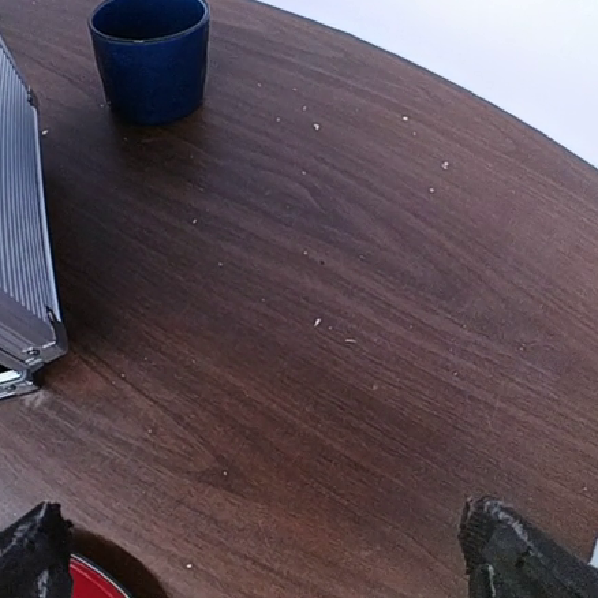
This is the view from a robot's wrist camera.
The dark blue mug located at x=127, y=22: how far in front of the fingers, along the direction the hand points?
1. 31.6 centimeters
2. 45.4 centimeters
1
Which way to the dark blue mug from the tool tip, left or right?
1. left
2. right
1
